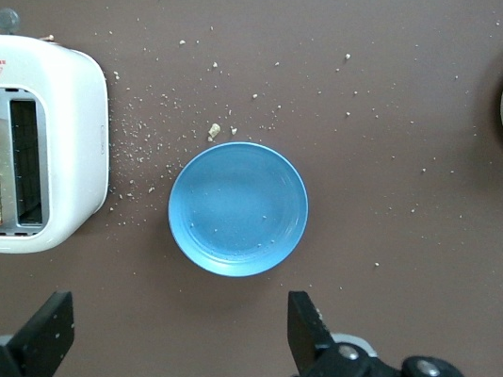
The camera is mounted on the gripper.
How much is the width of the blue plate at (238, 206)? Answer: The real-world width of the blue plate at (238, 206) is close to 7.8 inches.
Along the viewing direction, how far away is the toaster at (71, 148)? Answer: The toaster at (71, 148) appears at a camera distance of 14.7 inches.
